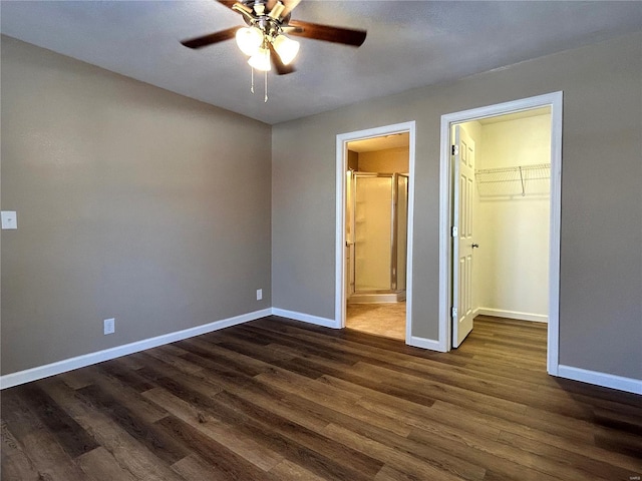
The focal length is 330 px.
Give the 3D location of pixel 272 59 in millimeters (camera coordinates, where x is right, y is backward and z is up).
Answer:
(-322, -2170, 1197)

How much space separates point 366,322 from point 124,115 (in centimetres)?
326

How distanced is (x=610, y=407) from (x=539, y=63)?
7.98 ft

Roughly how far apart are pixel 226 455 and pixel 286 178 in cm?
308

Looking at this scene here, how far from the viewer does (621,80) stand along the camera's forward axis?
2238 mm

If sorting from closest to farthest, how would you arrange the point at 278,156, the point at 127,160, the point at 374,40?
the point at 374,40 < the point at 127,160 < the point at 278,156

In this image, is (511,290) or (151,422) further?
(511,290)

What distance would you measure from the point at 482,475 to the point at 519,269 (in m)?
3.24

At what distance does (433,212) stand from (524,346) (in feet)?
5.09

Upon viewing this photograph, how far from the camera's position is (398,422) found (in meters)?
1.89

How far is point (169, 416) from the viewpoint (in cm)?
195

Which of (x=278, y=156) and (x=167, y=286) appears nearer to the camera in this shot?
(x=167, y=286)

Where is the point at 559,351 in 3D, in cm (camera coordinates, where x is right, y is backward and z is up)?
(180, -247, -84)

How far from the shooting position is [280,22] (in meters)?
1.74

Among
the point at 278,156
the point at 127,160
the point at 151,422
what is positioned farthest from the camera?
the point at 278,156

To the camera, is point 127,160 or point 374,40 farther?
point 127,160

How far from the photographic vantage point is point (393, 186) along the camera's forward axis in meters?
5.36

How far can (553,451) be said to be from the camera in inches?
64.6

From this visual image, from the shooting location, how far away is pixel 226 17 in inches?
79.3

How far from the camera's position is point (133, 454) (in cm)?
162

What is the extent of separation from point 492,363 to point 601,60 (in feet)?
7.83

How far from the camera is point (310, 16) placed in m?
2.02

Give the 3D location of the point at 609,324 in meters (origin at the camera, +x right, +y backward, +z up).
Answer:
(2.02, -2.30, -0.59)
